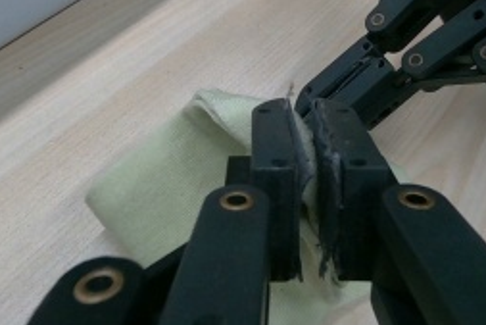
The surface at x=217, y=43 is 0 cm above the table.
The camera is 16 cm above the table.
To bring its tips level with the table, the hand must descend 6 cm.
